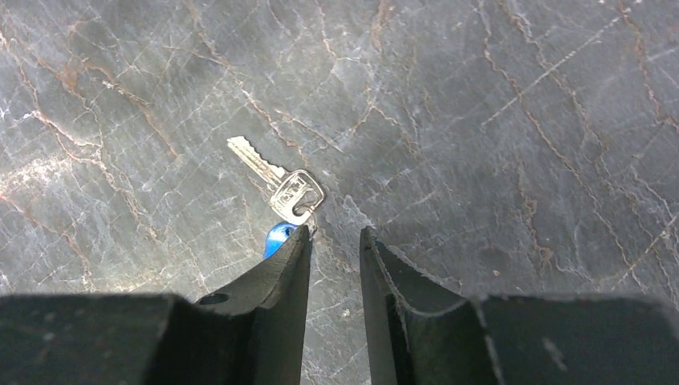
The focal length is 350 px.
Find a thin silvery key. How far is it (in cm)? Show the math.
Position in the image: (291, 184)
Opposite edges: (237, 137), (311, 212)
Size in the image = sqrt((311 - 237)^2 + (212 - 137)^2) = 105 px
True size ≈ 5.0 cm
Depth = focal length * true size / size in the image = 350 * 5.0 / 105 = 16.7 cm
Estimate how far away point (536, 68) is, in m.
0.139
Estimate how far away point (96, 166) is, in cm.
17.8
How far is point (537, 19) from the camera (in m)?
0.136
